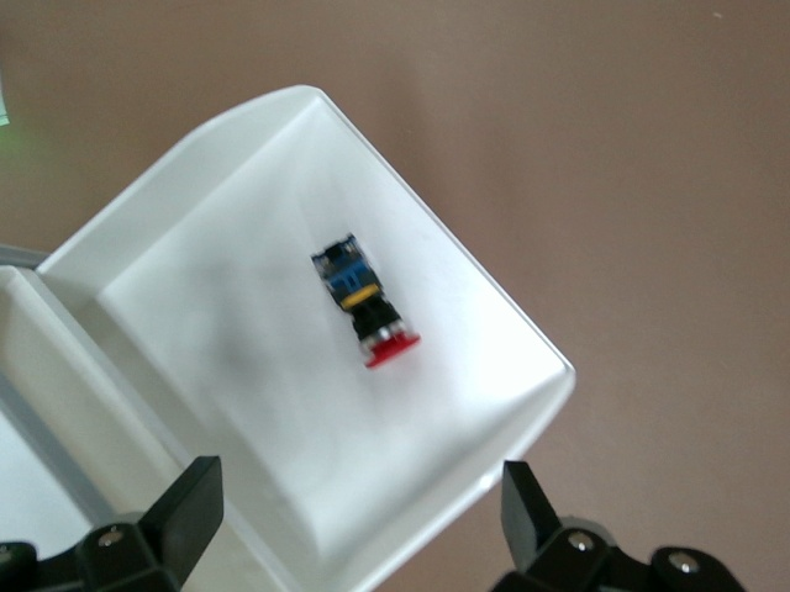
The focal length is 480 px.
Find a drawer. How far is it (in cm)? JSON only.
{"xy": [224, 322], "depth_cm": 32.5}
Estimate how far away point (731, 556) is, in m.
0.417
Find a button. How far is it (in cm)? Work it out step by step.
Pixel: (368, 307)
Endpoints: (332, 245), (395, 354)
Span in pixels = sqrt((395 - 332)**2 + (354 - 245)**2) = 126 px
Real span ~ 7.5 cm
Distance = focal length * real span / span in pixels = 480 * 7.5 / 126 = 28.6 cm
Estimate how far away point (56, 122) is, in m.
0.512
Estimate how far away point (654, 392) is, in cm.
43.1
